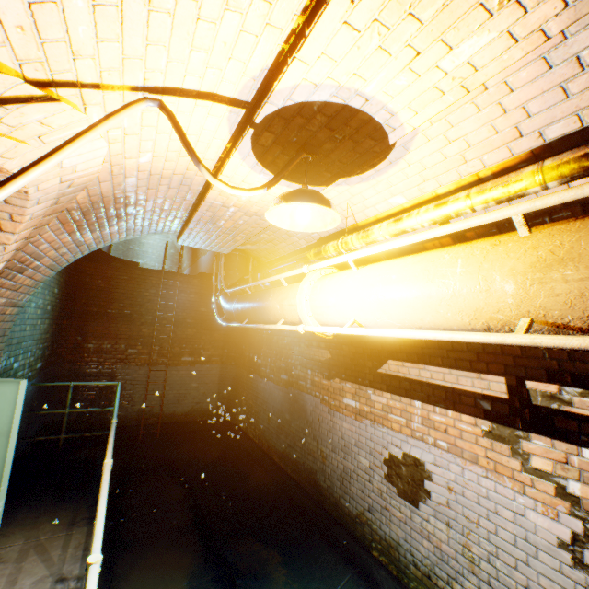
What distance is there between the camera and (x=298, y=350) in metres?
6.16

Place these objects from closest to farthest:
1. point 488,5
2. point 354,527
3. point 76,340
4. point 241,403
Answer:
point 488,5 → point 354,527 → point 76,340 → point 241,403

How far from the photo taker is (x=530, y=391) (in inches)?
99.4

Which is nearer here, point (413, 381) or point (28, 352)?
point (413, 381)

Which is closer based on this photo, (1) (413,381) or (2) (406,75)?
(2) (406,75)

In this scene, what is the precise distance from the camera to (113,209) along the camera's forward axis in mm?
2873

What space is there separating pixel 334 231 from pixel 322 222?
129cm

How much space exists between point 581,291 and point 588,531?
2483 millimetres

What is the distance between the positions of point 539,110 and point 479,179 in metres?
0.50

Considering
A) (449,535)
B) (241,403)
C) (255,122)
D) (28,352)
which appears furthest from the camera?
(241,403)

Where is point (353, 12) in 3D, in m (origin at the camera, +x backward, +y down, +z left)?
(-1.12, -1.07, -0.23)

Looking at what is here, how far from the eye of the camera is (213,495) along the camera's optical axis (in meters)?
5.94

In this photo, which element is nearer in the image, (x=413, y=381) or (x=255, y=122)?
(x=255, y=122)

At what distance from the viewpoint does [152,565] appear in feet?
14.1

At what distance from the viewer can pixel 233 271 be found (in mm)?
5027

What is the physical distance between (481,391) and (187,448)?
756 centimetres

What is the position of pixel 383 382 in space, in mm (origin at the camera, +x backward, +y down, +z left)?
(-4000, 1194, -1206)

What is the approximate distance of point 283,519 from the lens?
504 centimetres

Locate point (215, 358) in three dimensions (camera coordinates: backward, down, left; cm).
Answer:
(-912, 198, 244)

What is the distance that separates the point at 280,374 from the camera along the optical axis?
6.77 metres

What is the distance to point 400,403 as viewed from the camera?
3.74 metres

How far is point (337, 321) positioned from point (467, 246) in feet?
3.39

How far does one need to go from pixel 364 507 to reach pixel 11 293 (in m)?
5.02
